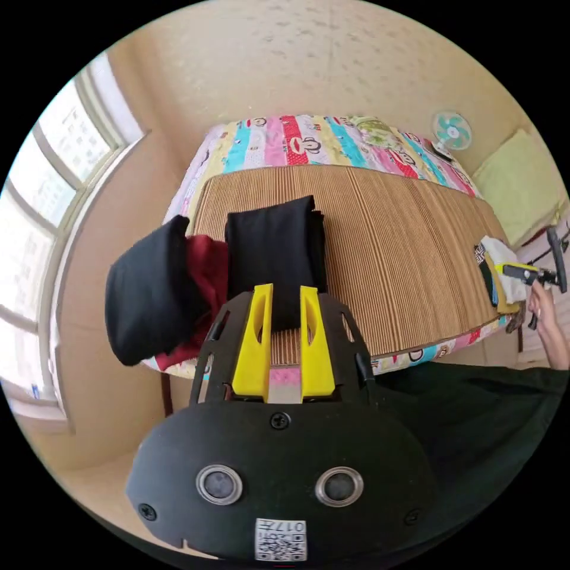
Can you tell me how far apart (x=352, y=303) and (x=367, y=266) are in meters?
0.137

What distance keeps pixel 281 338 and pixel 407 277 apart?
0.465 meters

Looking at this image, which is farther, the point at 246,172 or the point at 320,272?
the point at 246,172

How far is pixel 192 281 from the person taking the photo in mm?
310

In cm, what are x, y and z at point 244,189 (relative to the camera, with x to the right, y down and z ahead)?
(-18.3, -42.2, 60.4)

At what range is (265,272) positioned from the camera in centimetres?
44.2

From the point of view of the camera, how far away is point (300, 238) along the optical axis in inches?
17.49

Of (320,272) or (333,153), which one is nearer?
(320,272)

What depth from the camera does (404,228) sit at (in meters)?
0.540

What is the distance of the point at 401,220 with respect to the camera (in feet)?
1.805

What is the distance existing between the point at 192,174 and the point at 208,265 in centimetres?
72.4

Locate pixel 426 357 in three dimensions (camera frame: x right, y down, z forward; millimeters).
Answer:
(456, 218, 410)

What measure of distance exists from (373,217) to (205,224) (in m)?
0.646

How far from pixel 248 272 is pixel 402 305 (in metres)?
0.483

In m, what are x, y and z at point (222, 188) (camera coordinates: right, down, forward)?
(-0.285, -0.448, 0.614)

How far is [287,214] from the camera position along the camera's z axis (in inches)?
18.31

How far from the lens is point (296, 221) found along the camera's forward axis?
17.86 inches

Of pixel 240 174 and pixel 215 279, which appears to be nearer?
pixel 215 279

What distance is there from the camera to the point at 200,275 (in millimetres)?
328

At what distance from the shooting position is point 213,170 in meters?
0.663

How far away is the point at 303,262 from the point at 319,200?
315mm
